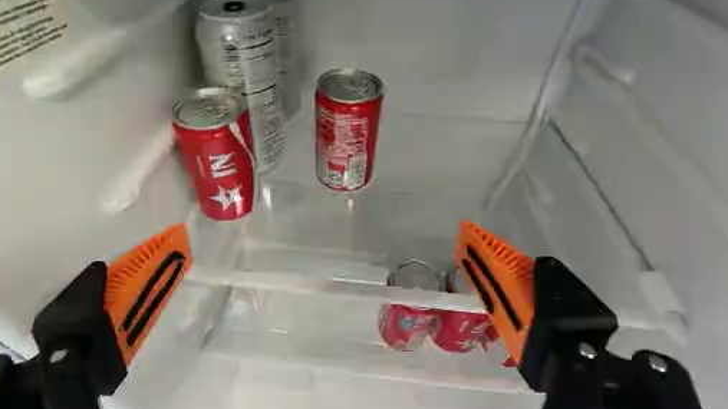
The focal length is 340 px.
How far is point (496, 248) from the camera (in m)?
0.151
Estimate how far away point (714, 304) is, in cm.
21.7
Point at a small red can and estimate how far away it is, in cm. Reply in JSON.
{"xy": [404, 325], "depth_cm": 34.2}
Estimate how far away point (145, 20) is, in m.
0.228
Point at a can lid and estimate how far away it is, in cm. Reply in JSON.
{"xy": [213, 106], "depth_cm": 26.2}
